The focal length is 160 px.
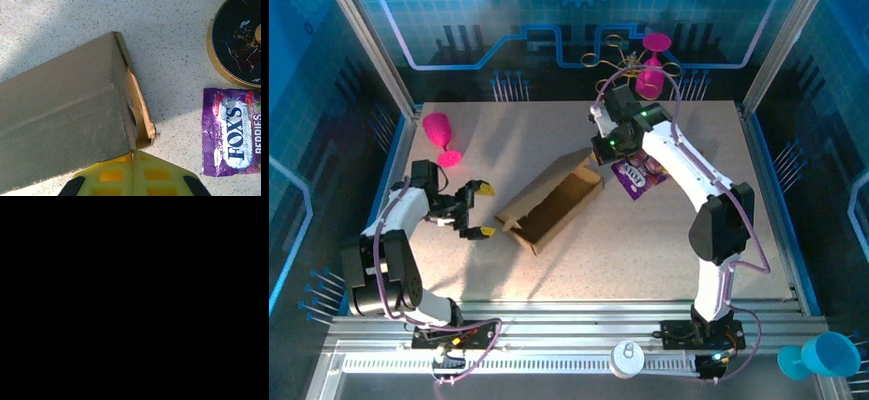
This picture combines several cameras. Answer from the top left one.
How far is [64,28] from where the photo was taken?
30.1 centimetres

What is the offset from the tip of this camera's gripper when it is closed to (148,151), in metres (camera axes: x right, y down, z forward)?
(0.028, 0.053, 0.176)

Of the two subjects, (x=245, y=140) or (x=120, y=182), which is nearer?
(x=120, y=182)

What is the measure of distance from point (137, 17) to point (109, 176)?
27.4 centimetres

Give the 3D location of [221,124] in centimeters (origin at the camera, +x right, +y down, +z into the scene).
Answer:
(13.1, 3.6, 22.9)

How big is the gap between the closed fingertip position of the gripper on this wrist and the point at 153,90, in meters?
0.188

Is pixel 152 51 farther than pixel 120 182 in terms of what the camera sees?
Yes

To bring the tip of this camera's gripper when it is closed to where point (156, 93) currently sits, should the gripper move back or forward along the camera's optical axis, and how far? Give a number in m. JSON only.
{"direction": "forward", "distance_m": 0.176}

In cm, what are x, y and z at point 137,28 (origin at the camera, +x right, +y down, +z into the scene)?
(1.1, -12.4, 27.7)

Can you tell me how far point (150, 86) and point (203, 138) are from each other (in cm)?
11.9

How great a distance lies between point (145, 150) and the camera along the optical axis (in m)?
0.270

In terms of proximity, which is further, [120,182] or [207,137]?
[207,137]

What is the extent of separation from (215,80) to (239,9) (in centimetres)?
10.7

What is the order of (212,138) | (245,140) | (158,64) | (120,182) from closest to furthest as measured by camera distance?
(120,182) < (245,140) < (212,138) < (158,64)

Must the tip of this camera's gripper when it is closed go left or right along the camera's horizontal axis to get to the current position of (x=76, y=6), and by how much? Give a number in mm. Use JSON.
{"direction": "left", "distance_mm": 105}

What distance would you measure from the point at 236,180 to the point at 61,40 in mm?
383

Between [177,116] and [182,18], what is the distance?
163 millimetres

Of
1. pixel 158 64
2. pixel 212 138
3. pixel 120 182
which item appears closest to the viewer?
pixel 120 182

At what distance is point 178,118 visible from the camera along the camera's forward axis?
0.262m

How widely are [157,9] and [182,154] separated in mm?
248

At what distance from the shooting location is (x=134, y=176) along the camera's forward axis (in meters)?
0.063

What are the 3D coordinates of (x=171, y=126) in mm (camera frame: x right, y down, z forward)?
(66, 43, 264)

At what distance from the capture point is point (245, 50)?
229 millimetres

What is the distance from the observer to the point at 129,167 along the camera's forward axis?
0.071 metres

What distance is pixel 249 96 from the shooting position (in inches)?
8.77

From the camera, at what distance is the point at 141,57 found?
0.275 metres

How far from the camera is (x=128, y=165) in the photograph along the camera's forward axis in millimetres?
72
